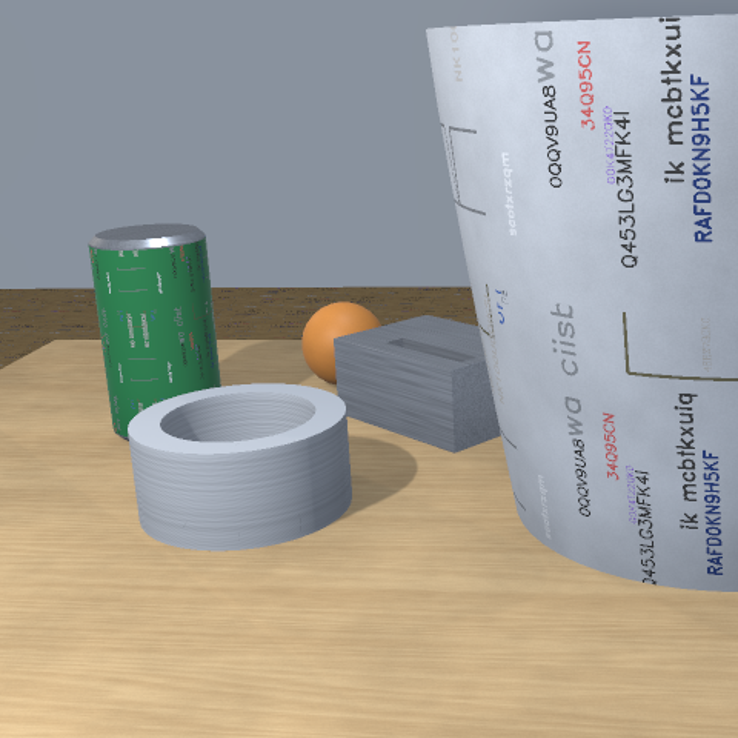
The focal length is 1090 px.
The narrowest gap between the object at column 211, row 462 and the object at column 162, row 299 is 0.056 m.
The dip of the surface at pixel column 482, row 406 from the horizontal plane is 90 deg.
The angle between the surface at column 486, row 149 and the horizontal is 82 deg.
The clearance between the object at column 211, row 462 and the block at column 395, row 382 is 0.066 m.
